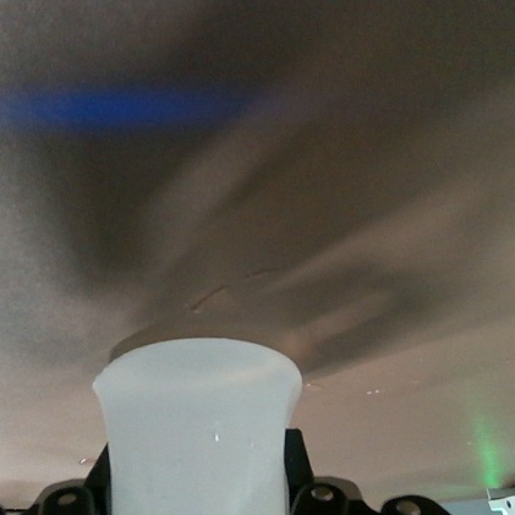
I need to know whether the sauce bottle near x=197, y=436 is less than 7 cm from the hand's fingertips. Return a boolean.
true
